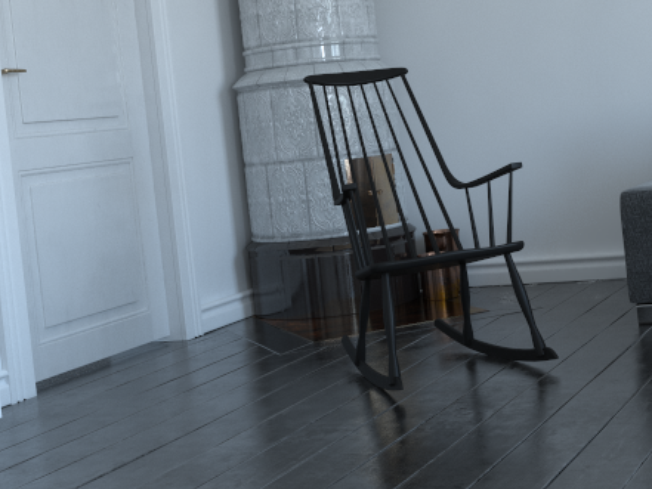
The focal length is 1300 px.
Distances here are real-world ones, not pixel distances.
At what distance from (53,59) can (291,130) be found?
1097mm

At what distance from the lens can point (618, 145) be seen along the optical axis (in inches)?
223

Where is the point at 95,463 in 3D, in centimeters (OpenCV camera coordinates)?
(-60, 57, 361)

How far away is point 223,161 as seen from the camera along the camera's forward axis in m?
5.88

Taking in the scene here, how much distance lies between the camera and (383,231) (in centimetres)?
443

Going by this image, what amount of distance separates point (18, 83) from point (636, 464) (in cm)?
283

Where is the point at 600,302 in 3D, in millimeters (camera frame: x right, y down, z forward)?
(1102, 235, 5180)

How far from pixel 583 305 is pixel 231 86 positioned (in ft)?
6.30

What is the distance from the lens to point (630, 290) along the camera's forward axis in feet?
14.9

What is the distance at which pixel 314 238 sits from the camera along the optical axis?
5.65 metres

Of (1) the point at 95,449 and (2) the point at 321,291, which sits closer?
(1) the point at 95,449

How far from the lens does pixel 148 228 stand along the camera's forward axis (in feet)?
17.9

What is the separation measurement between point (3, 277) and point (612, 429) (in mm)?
2277

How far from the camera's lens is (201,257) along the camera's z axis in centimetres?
569

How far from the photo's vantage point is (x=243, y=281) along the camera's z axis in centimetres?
597

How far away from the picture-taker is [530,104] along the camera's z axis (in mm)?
5820

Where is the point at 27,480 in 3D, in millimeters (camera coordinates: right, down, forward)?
(-749, 595, 3518)

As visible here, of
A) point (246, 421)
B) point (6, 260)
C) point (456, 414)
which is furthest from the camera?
point (6, 260)

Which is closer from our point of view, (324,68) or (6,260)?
(6,260)

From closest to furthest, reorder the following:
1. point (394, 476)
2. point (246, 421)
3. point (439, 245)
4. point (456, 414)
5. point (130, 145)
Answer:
point (394, 476) → point (456, 414) → point (246, 421) → point (130, 145) → point (439, 245)

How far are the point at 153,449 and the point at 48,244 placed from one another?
1.46 m

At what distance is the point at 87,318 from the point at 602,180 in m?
2.27
